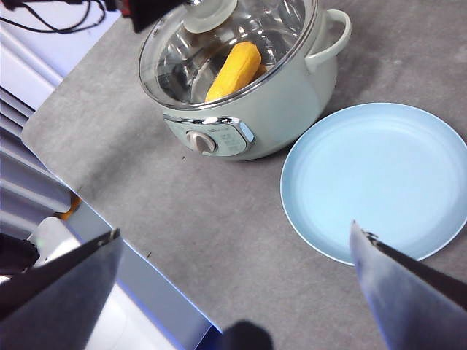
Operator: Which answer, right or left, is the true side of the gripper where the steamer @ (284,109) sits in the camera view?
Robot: Right
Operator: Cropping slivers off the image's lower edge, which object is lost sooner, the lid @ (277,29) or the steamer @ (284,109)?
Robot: The steamer
